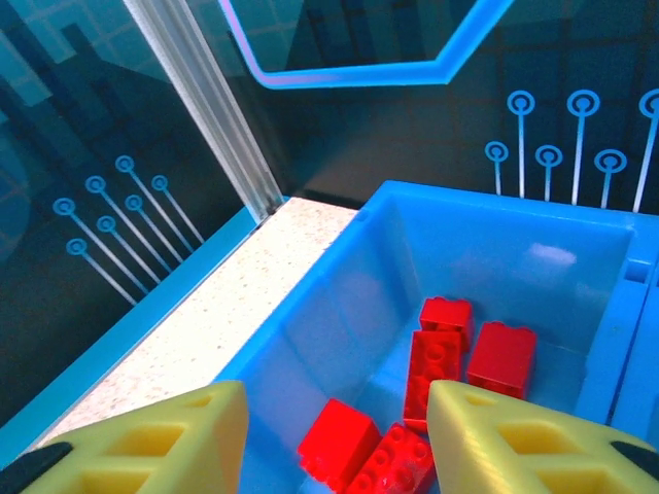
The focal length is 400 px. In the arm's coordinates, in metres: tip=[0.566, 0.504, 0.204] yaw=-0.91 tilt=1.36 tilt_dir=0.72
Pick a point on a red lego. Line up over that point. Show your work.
Red lego: pixel (499, 367)
Going straight down, the gripper lands: below the picture
Offset right in the picture ~ 0.057 m
Offset up in the picture ~ 0.090 m
Picture right, in the arm's axes = (cos(yaw), sin(yaw)) = (cos(-0.91), sin(-0.91)) = (0.614, -0.790)
Picture up, in the arm's axes = (-sin(yaw), cos(yaw)) = (0.790, 0.614)
Move = offset right * picture right + offset up * picture up = 0.057 * (0.614, -0.790) + 0.090 * (0.790, 0.614) = (0.106, 0.010) m
New position = tip + move = (0.566, 0.504) + (0.106, 0.010) = (0.672, 0.514) m
Distance to move = sqrt(0.106**2 + 0.010**2) = 0.106 m
Lined up before moving (within 0.02 m)? 0.106 >= 0.02, so no
